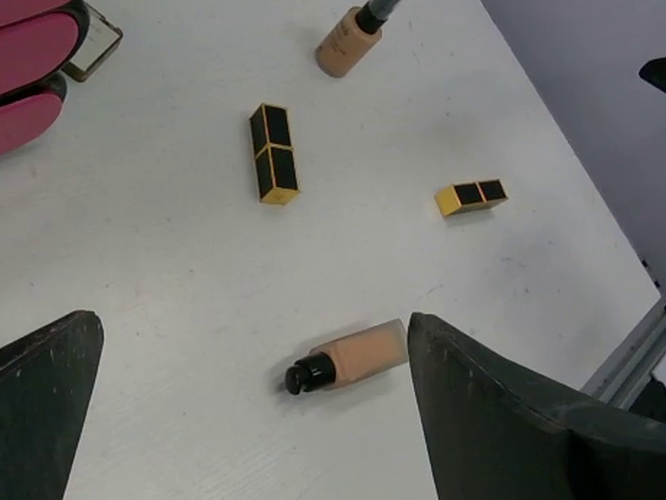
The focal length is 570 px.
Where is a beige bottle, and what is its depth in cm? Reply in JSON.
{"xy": [351, 358], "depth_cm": 37.9}
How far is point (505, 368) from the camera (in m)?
0.103
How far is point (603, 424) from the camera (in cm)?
7.5
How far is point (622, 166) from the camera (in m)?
0.723
